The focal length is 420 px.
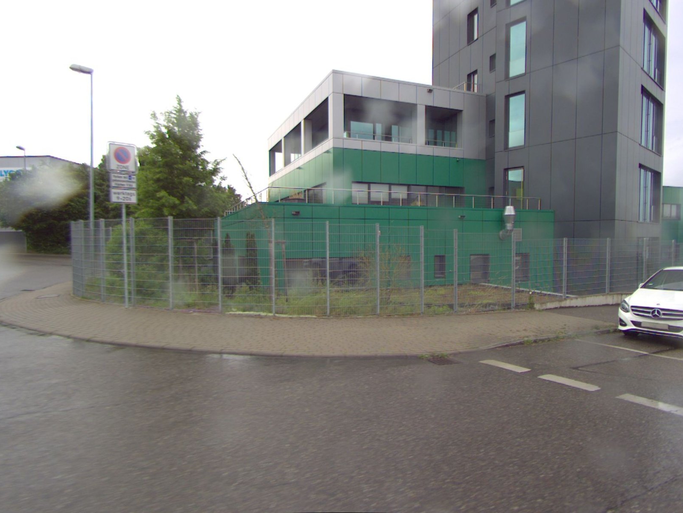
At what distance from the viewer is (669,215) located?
42.9 meters

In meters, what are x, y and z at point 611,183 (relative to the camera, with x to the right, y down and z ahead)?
(13.57, -3.52, 21.14)

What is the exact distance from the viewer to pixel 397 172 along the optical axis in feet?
84.3

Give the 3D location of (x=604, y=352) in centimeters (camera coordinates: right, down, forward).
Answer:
(545, 190, 866)

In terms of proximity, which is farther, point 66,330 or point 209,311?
point 209,311

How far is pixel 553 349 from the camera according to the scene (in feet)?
24.1

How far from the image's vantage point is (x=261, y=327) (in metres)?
8.24

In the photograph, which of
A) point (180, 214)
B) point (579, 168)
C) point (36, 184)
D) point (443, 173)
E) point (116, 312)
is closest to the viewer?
point (116, 312)

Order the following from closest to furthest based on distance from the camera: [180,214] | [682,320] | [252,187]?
1. [682,320]
2. [252,187]
3. [180,214]

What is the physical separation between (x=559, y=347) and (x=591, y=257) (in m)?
8.18

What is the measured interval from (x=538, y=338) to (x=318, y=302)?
4.68 meters

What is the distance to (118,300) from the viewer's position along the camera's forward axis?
10434 mm

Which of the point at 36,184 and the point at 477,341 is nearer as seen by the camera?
the point at 477,341

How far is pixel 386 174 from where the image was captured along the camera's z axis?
83.4 ft

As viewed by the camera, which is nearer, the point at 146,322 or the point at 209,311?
the point at 146,322

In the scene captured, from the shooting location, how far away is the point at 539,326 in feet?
30.0

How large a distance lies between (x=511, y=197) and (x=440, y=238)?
5396mm

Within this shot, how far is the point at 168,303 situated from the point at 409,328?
554 cm

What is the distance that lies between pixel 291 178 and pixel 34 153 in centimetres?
2656

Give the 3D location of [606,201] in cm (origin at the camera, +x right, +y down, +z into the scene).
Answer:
(1352, -270, 2142)

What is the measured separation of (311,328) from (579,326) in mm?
6069

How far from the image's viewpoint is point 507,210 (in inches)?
836

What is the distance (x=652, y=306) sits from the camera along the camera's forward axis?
847 cm
